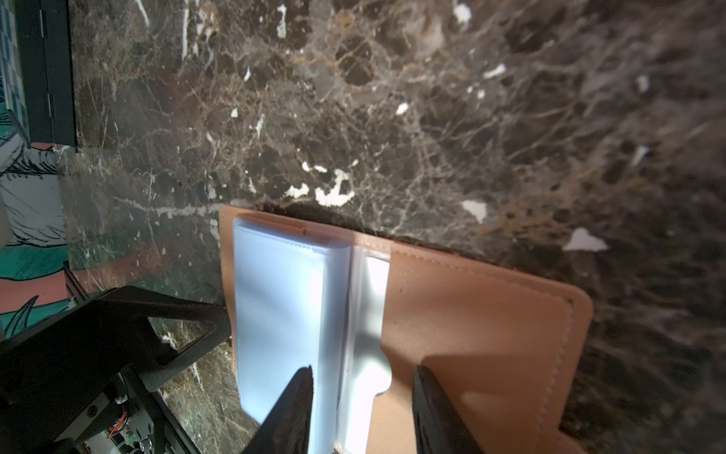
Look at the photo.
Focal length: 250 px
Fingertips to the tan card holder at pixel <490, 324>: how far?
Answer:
50 mm from the fingertips.
